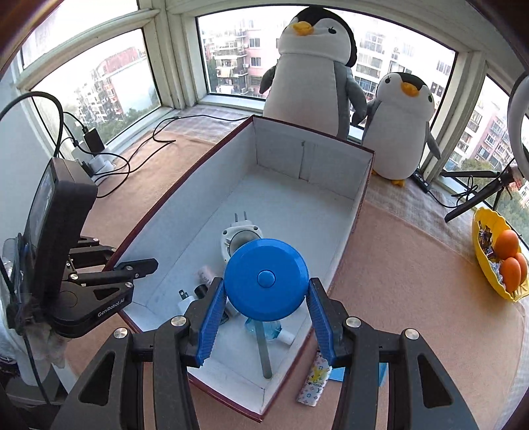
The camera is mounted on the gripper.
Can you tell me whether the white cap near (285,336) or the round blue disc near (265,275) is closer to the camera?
the round blue disc
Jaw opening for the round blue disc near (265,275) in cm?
about 4.8 cm
